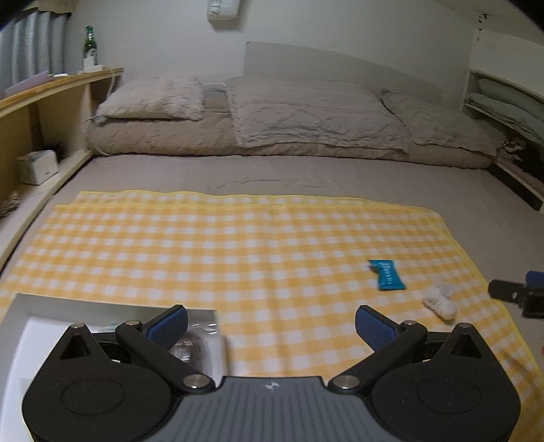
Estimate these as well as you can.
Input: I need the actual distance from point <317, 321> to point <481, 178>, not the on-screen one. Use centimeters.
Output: 123.8 cm
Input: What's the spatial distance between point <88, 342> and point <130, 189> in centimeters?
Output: 59.5 cm
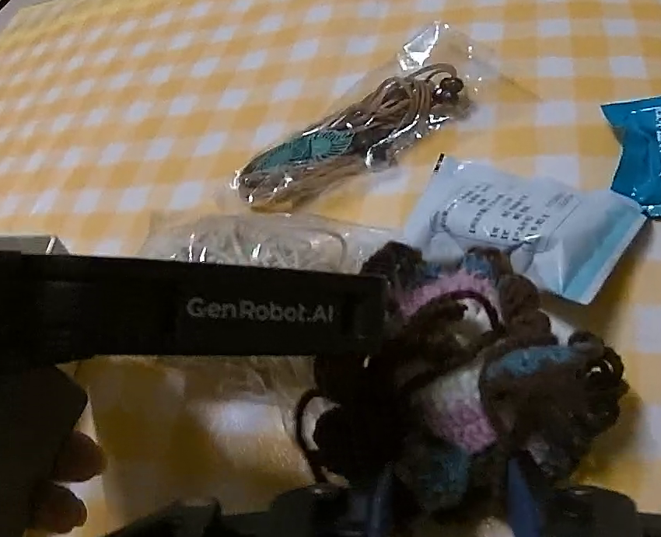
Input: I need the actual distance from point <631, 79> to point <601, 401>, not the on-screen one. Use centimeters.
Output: 19.9 cm
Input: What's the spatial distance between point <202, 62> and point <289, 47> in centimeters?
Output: 6.9 cm
